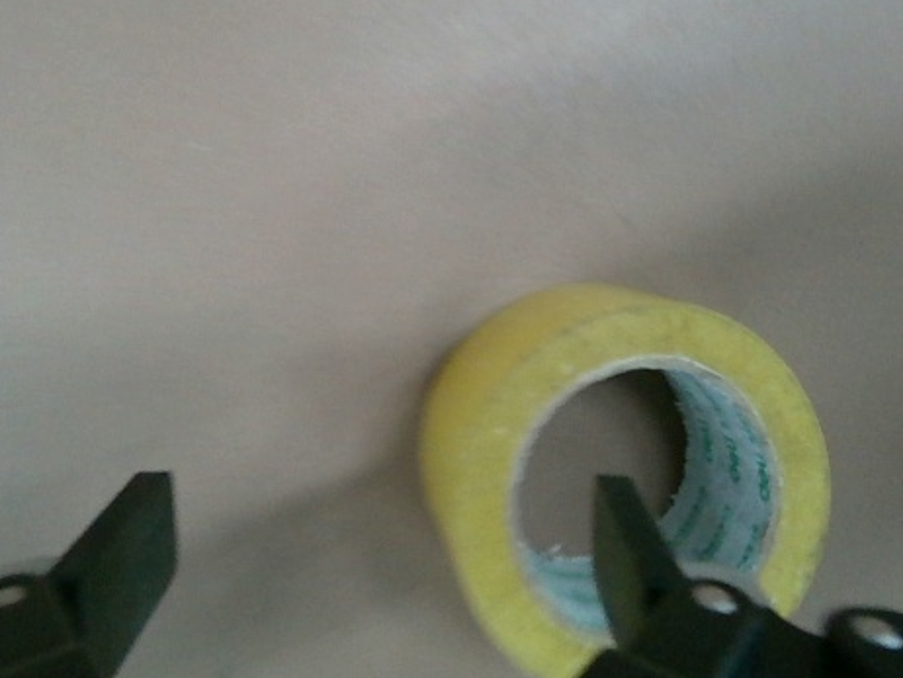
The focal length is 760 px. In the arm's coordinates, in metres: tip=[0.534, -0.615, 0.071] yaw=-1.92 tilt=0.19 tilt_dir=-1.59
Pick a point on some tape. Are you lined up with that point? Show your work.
Tape: pixel (747, 512)
Spot straight below the gripper: (355, 431)
Gap right in the picture ≈ 0.113 m
Gap up in the picture ≈ -0.023 m
Picture right, in the arm's axes = (cos(yaw), sin(yaw)) = (cos(-1.92), sin(-1.92)) = (-0.342, -0.940)
Picture up, in the arm's axes = (-sin(yaw), cos(yaw)) = (0.940, -0.342)
Move = gap right · picture right + gap up · picture up = 0.113 · (-0.342, -0.940) + (-0.023) · (0.940, -0.342) = (-0.060, -0.098) m
Target = tip + move = (0.534, -0.615) + (-0.060, -0.098) = (0.474, -0.713) m
Distance to move = √((-0.060)² + (-0.098)²) = 0.115 m
Lined up (within 0.02 m)? 0.115 ≥ 0.02, so no
